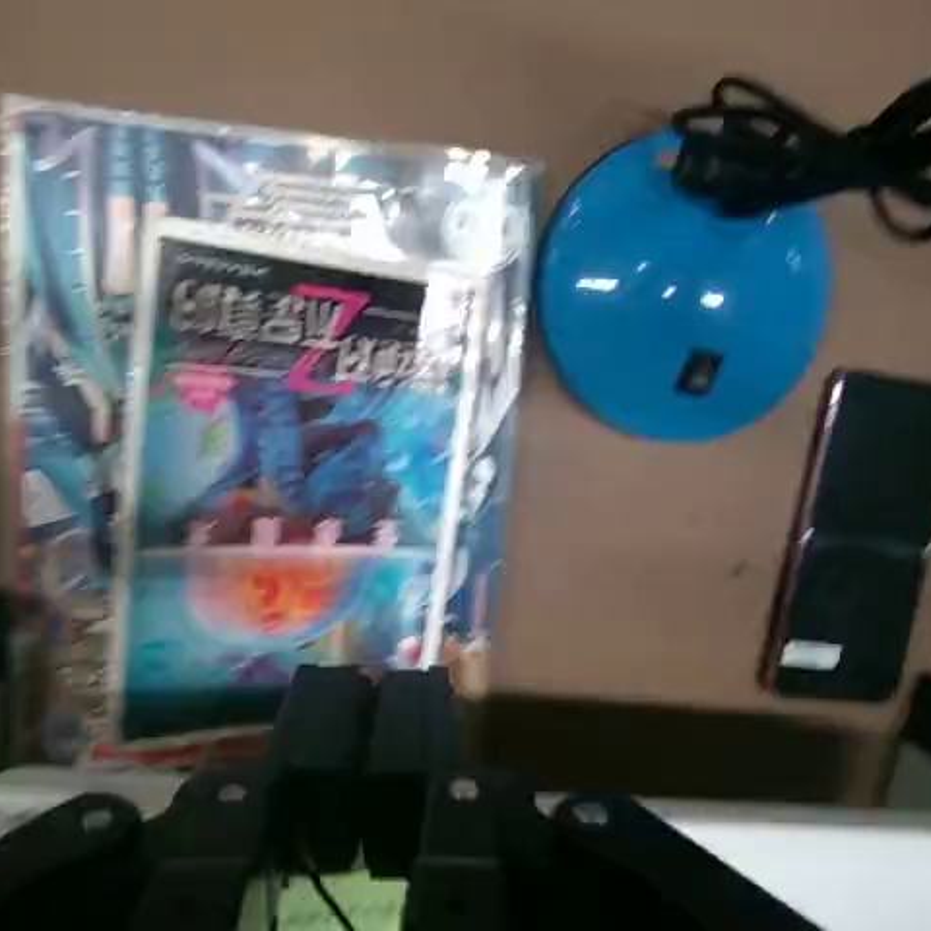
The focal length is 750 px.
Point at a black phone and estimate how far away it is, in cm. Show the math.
Position in the image: (885, 437)
Opposite edges: (823, 697), (899, 378)
Apparent size = √((899 - 823)² + (697 - 378)²) = 328 px
Real size ≈ 16.6 cm
Distance from the camera = focal length × real size / apparent size = 750 × 16.6 / 328 = 38.0 cm
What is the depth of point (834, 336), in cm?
36.1
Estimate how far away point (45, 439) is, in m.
0.31
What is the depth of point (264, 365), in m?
0.29
